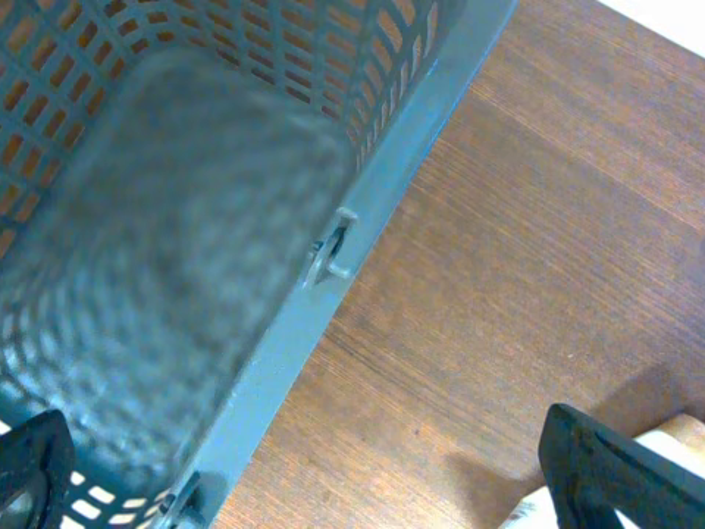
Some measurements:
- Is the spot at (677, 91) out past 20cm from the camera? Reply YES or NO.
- YES.
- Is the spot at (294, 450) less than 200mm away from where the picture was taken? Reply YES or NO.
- NO.
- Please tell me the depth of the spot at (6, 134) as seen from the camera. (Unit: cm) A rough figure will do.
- Approx. 34cm.
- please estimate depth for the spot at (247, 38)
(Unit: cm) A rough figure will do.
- Approx. 36cm.
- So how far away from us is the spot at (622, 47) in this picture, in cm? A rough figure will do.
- Approx. 48cm.
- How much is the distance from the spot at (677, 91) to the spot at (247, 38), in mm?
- Approx. 406mm.
